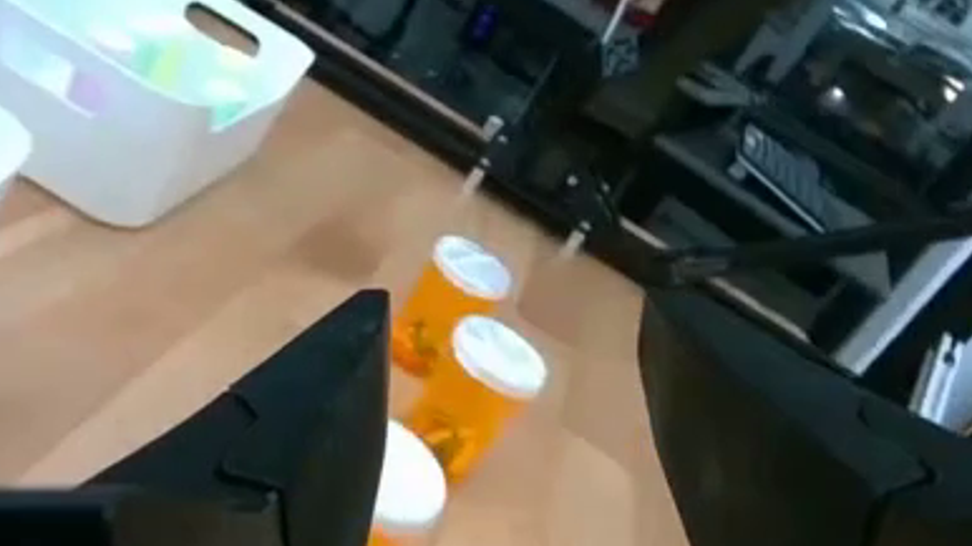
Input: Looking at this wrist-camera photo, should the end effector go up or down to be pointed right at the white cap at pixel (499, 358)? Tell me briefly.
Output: Looks like down.
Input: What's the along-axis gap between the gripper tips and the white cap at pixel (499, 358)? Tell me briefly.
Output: That'd be 22.3 cm.
